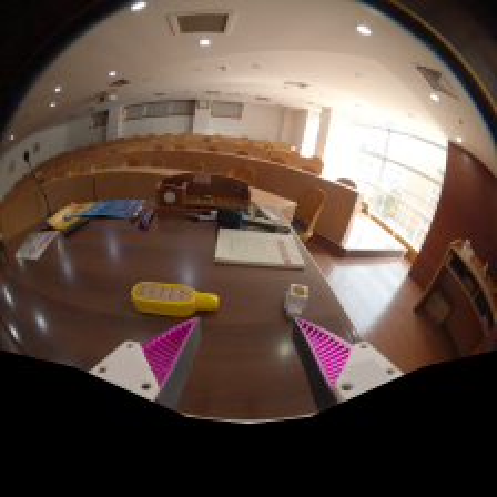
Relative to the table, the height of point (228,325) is 0 mm.
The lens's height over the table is 319 mm.
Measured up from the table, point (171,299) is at 37 mm.
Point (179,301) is 37 mm above the table.
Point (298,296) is 49 mm above the table.
